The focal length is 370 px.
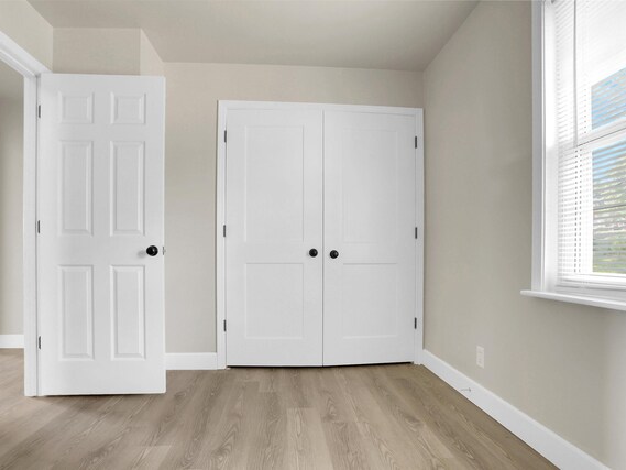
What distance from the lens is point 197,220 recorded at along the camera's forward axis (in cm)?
291

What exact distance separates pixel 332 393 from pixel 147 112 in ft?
7.32

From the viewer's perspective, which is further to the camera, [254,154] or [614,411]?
[254,154]

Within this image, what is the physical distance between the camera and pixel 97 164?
2.34 m

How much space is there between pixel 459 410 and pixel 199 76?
9.93 feet

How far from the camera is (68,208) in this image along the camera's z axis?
7.62ft

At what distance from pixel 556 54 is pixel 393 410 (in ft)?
6.75

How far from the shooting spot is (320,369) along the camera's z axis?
9.66 feet

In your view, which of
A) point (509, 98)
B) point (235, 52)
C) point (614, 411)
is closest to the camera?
point (614, 411)

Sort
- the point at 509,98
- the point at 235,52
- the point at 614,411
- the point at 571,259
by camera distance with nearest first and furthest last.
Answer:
the point at 614,411
the point at 571,259
the point at 509,98
the point at 235,52

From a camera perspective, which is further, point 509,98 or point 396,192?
point 396,192

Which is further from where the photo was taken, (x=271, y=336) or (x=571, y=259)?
(x=271, y=336)

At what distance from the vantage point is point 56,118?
232 cm

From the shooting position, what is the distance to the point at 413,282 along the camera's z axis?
122 inches

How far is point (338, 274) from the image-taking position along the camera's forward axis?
301 centimetres

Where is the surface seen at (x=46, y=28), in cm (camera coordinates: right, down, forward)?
(-177, -138, 237)

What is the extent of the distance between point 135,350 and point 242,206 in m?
1.29

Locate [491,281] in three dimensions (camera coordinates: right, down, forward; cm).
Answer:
(105, 27, 220)

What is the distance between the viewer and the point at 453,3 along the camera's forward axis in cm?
231

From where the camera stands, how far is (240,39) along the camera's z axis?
2.62 meters

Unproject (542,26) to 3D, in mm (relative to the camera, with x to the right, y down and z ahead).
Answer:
(1091, -990, 1788)

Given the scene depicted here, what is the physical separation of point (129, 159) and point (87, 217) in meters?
0.47

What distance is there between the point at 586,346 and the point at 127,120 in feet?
9.06
